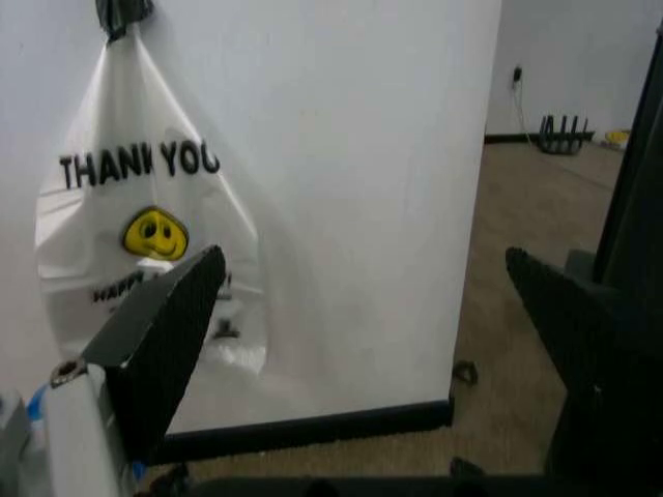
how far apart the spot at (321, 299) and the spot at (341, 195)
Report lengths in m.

0.142

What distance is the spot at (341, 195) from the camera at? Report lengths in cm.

52.6

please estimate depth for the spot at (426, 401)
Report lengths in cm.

68.4

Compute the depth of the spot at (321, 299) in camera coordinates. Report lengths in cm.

57.8

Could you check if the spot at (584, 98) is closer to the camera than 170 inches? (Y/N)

Y.

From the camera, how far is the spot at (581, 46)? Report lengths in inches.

100.1

